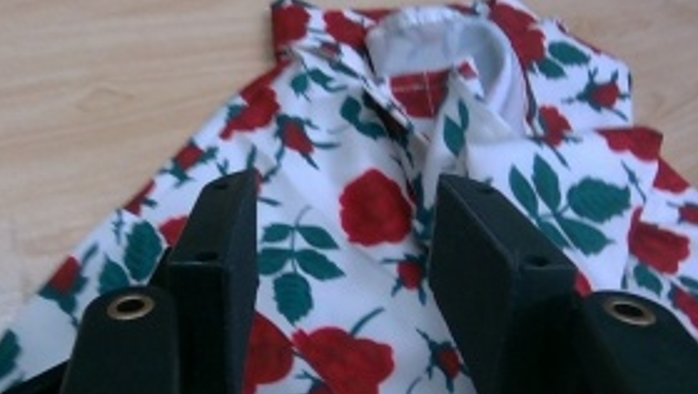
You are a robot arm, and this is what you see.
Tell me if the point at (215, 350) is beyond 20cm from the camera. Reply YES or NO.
NO
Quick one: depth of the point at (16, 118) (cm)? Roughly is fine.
19cm
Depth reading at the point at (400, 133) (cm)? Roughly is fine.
22cm
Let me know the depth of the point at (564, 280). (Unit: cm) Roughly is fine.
7cm
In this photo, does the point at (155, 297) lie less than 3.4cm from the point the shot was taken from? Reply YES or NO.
NO
